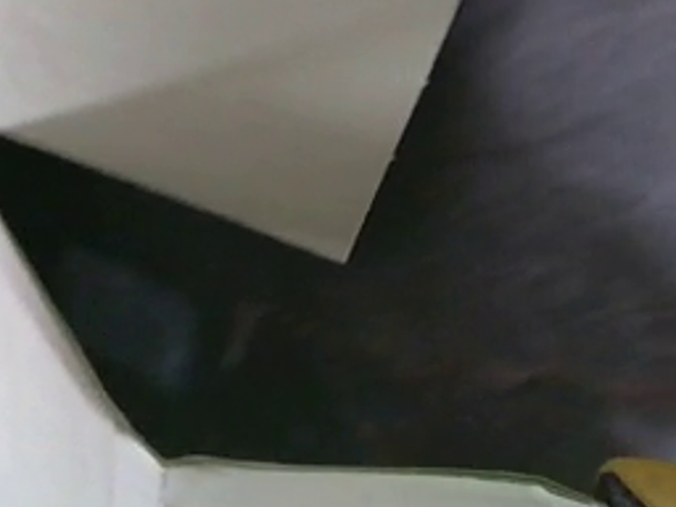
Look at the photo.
What distance is pixel [220, 157] from the camera at (millimeters)? Roughly is fine. Leave out the unit.
106
Out of pixel [421, 455] and pixel [77, 14], which one is the farther away?
pixel [421, 455]
How far off is pixel [175, 67] from pixel [394, 233] (millimeters)? Roughly is fine. Leave out the unit.
33
